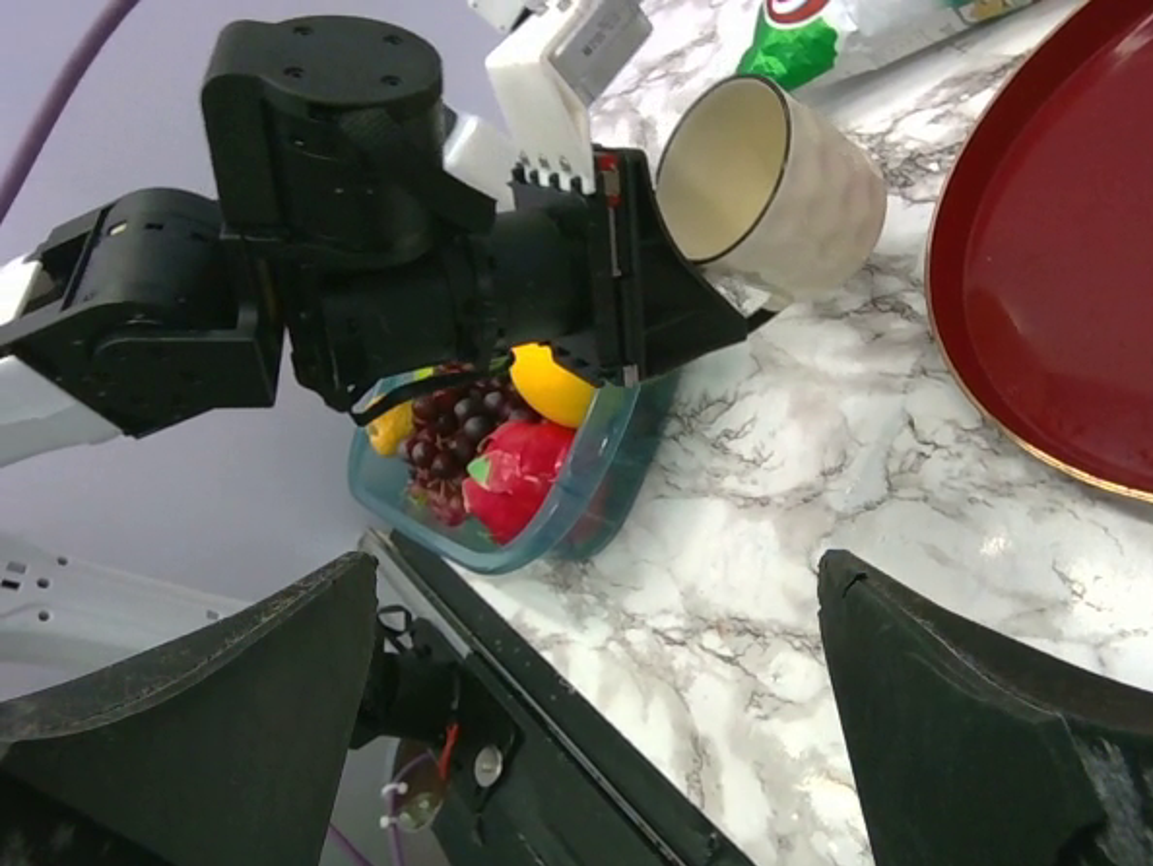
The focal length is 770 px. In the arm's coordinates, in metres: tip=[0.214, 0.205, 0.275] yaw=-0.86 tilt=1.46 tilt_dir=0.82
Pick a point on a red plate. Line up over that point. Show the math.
Red plate: at (1084, 261)
Going straight down, the gripper lands at: (1052, 753)
Gap right in the image ≈ 0.080 m
Gap up in the image ≈ 0.216 m
Image right, in the arm's axes = (cos(yaw), sin(yaw)) = (cos(-0.86), sin(-0.86)) = (0.652, -0.758)
Image up, in the arm's axes = (-sin(yaw), cos(yaw)) = (0.758, 0.652)
Move = gap right × image right + gap up × image up = 0.080 × (0.652, -0.758) + 0.216 × (0.758, 0.652) = (0.216, 0.080) m
New position = tip + move = (0.214, 0.205) + (0.216, 0.080) = (0.430, 0.285) m
Length of the move = √(0.216² + 0.080²) = 0.230 m
Lined up already (within 0.02 m)? 0.230 ≥ 0.02, so no
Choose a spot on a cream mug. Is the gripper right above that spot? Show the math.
Cream mug: at (744, 160)
Going straight down, the gripper lands at: (1052, 753)
Gap right in the image ≈ -0.030 m
Gap up in the image ≈ 0.283 m
Image right, in the arm's axes = (cos(yaw), sin(yaw)) = (cos(-0.86), sin(-0.86)) = (0.652, -0.758)
Image up, in the arm's axes = (-sin(yaw), cos(yaw)) = (0.758, 0.652)
Move = gap right × image right + gap up × image up = -0.030 × (0.652, -0.758) + 0.283 × (0.758, 0.652) = (0.195, 0.207) m
New position = tip + move = (0.214, 0.205) + (0.195, 0.207) = (0.409, 0.412) m
Length of the move = √(0.195² + 0.207²) = 0.284 m
Lined up (within 0.02 m)? 0.284 ≥ 0.02, so no
